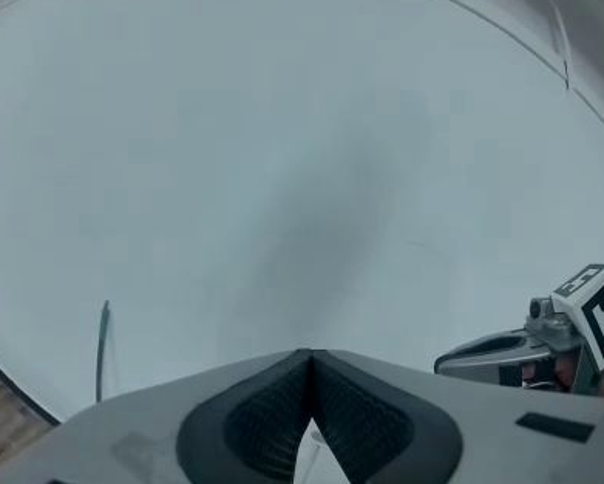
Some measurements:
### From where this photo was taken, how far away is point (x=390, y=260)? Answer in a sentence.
Point (x=390, y=260) sits about 22.7in away.

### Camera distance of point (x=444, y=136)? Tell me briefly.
Around 22.3in.

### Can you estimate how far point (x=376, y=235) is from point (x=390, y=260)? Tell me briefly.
Straight line: 2.9in.

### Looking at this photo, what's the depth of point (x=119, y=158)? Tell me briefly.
Looks like 21.2in.

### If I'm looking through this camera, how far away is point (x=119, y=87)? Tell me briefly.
Maybe 20.7in.

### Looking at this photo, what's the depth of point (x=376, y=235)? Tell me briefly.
Looks like 22.5in.

